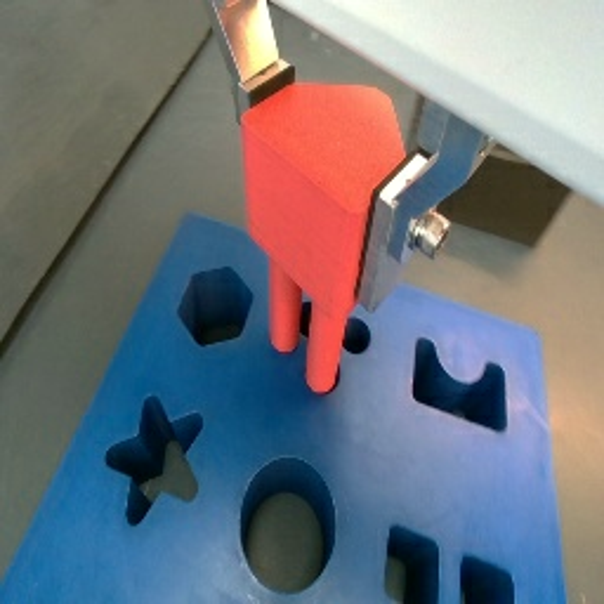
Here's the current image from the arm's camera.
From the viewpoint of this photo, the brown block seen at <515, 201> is 30 cm away.
